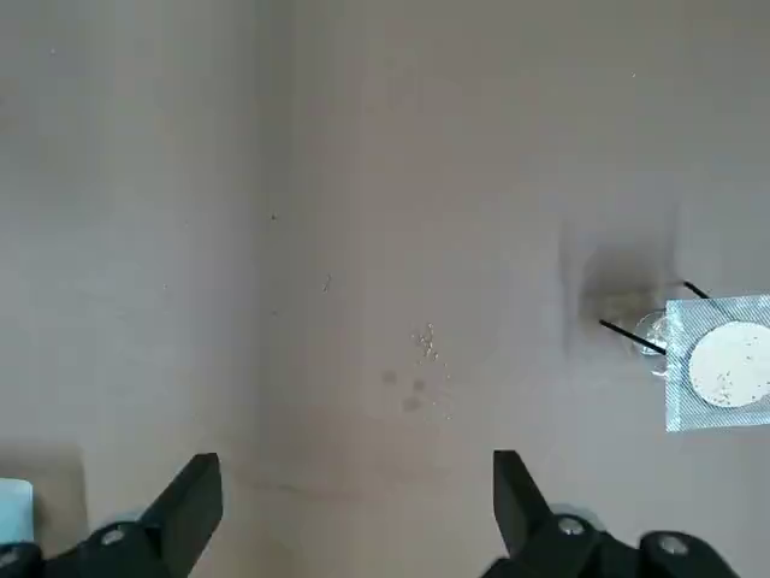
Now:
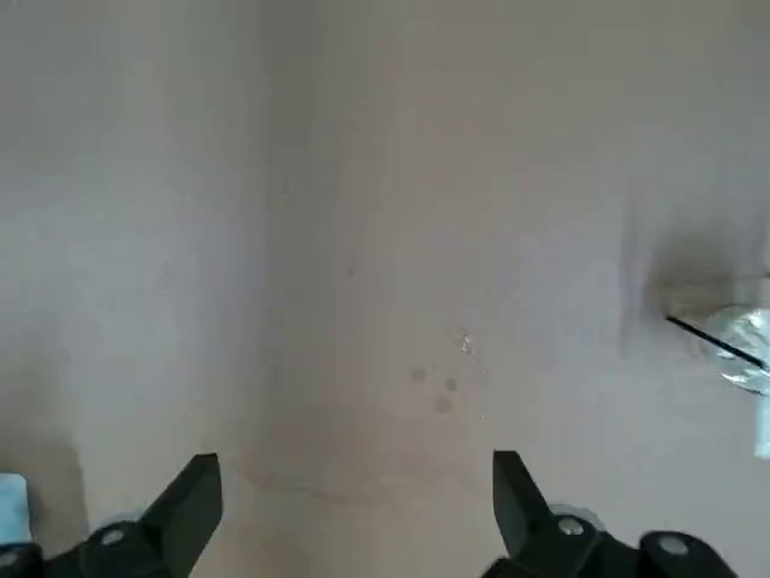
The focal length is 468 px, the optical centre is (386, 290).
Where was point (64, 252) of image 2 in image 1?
[78, 275]
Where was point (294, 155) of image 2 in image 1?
[278, 190]
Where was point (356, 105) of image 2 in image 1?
[330, 148]
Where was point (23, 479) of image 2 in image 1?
[30, 485]
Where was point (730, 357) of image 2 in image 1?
[654, 354]
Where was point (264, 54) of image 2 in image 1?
[253, 108]
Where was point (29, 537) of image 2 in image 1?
[31, 539]
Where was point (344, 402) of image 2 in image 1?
[324, 405]
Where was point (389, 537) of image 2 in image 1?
[367, 533]
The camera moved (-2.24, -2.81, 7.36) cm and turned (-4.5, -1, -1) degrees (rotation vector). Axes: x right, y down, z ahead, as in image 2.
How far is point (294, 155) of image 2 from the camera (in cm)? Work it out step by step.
Same point in image 1: (278, 190)
Lens distortion: small
Without the rotation = (278, 190) rotated by (4.5, 1, 1) degrees = (287, 149)
Shift in x = 287 − 294 = -7 px, too small to triangulate
Depth ≈ 44.4 cm
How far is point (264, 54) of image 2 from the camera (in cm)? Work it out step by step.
Same point in image 1: (253, 108)
Lens distortion: small
Without the rotation = (253, 108) rotated by (4.5, 1, 1) degrees = (261, 63)
Shift in y = 63 − 54 = 9 px, too small to triangulate
Depth ≈ 42.2 cm
